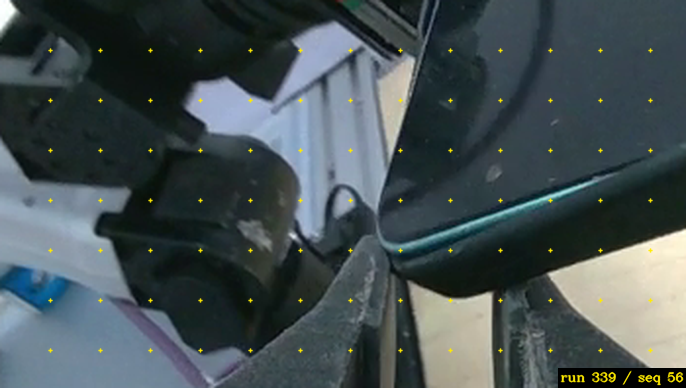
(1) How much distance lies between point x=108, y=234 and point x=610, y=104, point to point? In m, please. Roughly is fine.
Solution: 0.32 m
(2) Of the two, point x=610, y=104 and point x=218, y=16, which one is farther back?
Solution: Point x=218, y=16
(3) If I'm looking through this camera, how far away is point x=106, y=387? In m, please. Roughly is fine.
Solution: 0.63 m
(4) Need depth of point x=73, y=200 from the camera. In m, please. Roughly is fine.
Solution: 0.39 m
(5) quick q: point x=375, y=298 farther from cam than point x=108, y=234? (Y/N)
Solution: N
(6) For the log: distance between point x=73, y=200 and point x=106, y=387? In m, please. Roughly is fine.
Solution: 0.28 m
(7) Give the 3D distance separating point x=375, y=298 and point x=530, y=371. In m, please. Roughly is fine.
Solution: 0.03 m
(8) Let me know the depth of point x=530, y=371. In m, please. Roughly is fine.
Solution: 0.09 m
